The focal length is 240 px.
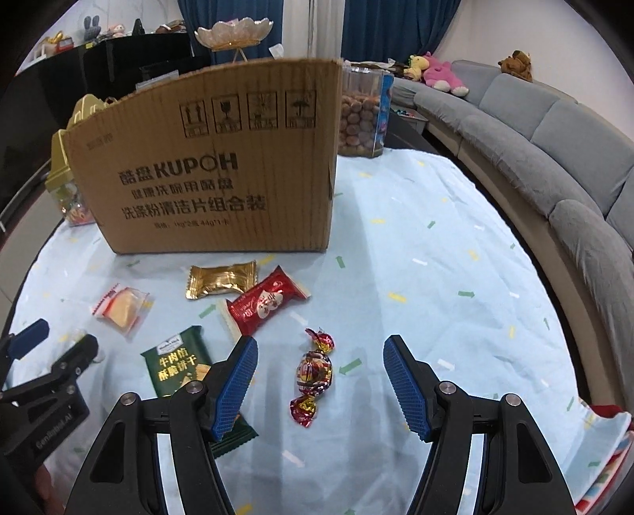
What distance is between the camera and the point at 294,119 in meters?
0.119

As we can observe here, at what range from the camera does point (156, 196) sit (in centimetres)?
15.1

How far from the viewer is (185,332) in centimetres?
14.6

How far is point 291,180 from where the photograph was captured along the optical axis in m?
0.152

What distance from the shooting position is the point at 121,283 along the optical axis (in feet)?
0.589

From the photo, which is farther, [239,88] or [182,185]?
[182,185]

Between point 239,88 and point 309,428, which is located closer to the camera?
point 239,88

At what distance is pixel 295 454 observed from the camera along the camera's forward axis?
4.38 inches

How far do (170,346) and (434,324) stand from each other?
0.190 m

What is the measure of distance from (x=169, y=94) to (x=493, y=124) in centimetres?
122.3

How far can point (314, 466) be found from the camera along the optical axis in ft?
0.351

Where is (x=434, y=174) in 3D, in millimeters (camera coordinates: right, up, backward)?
(171, 148, -321)

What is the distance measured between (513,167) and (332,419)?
3.189 feet

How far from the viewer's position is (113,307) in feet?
0.499

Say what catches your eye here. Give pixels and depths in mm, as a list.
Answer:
- cardboard box (222,166): 140 mm
- blue tablecloth (436,246): 223 mm
- shiny red twist-wrapped candy (313,373): 130 mm

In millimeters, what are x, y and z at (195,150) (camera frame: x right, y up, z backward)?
(-81, 79, -128)

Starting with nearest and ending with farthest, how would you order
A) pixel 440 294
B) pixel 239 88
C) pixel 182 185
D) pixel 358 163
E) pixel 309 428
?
pixel 239 88, pixel 309 428, pixel 182 185, pixel 440 294, pixel 358 163

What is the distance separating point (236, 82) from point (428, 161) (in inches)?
13.61
